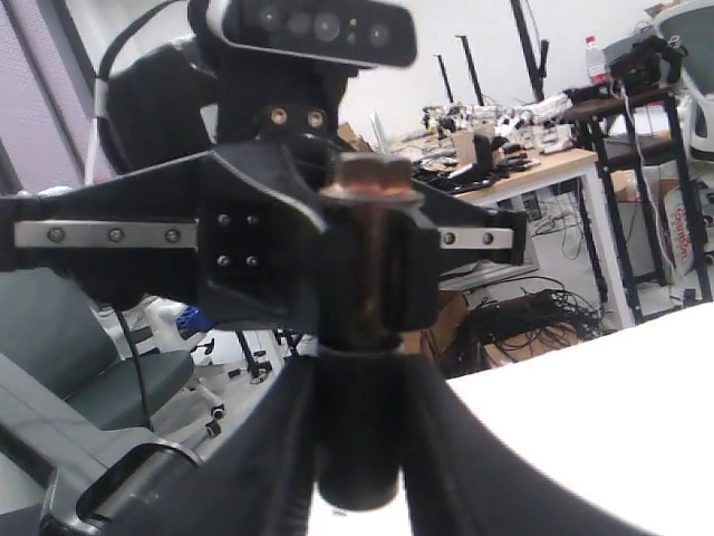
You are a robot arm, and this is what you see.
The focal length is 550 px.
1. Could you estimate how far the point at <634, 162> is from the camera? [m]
around 1.887 m
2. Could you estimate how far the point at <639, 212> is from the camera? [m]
around 2.187 m
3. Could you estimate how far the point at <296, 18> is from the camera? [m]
around 0.186 m
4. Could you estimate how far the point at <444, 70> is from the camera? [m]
around 4.206 m
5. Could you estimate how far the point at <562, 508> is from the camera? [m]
around 0.065 m
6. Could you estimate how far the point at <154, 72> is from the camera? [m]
around 0.231 m
